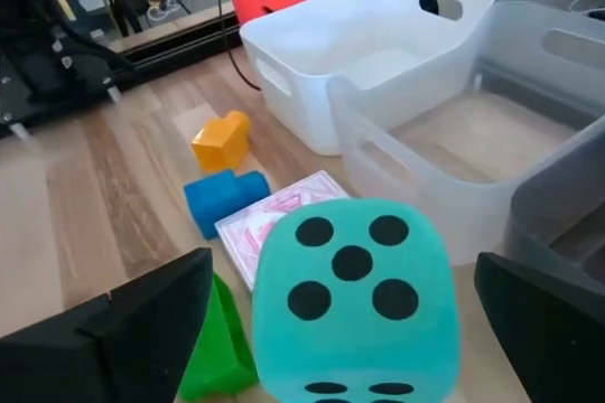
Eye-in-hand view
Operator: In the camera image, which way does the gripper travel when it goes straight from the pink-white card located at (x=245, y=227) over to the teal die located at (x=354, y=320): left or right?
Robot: Right.
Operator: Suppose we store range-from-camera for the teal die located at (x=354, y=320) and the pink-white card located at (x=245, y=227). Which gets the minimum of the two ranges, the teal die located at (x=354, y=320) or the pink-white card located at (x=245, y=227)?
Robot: The teal die.
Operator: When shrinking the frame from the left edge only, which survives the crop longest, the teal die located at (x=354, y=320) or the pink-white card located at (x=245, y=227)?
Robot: The teal die.
